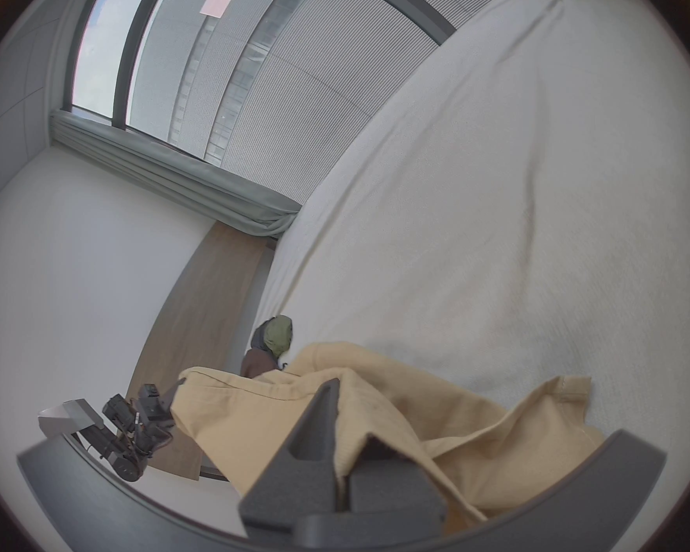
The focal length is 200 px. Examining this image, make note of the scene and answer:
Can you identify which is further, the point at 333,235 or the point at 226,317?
the point at 226,317

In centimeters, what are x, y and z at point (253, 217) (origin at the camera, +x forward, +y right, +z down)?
(121.3, -59.3, -38.1)

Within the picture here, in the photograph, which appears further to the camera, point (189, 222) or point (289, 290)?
point (189, 222)

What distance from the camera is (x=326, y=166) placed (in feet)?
3.74

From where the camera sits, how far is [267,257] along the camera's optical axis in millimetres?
1316

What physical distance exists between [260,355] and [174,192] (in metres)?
1.27

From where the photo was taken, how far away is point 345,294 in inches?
14.23

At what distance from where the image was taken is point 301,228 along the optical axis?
0.96 meters

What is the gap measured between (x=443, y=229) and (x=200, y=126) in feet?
4.80

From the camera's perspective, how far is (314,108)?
884mm

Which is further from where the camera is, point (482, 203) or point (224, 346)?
point (224, 346)

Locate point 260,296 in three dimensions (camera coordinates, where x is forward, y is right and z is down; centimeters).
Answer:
(115.1, -50.4, 12.0)

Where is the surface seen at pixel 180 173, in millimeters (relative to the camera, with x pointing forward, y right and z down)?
(948, -1015, -633)

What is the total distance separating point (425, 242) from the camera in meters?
0.24

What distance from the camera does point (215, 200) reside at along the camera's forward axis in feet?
3.61

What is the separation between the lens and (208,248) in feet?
3.57

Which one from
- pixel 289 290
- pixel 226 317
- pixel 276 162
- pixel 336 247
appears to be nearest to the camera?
pixel 336 247

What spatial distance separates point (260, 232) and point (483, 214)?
4.316 ft

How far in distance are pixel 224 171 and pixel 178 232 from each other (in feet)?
1.62

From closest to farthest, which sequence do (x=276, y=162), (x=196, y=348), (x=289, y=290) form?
1. (x=289, y=290)
2. (x=196, y=348)
3. (x=276, y=162)

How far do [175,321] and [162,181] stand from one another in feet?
3.00

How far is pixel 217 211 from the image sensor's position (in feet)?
3.77

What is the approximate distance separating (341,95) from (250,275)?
3.747 feet
